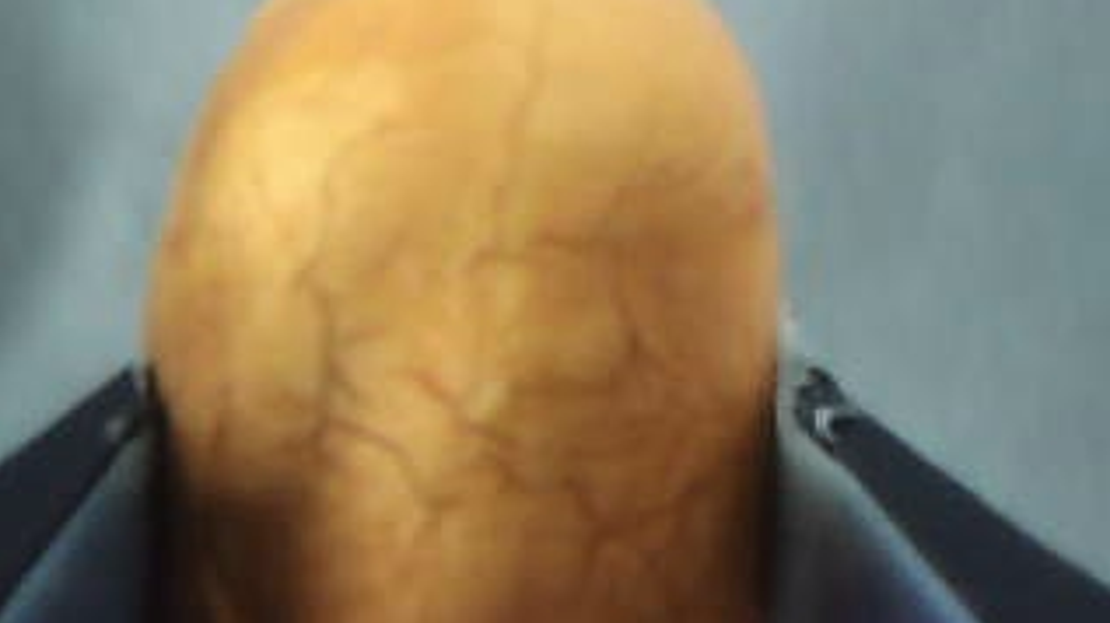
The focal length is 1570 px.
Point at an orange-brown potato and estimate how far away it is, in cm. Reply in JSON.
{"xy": [460, 313], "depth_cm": 10.2}
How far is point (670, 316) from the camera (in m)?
0.108
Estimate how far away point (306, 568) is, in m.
0.104
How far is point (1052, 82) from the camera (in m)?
0.562
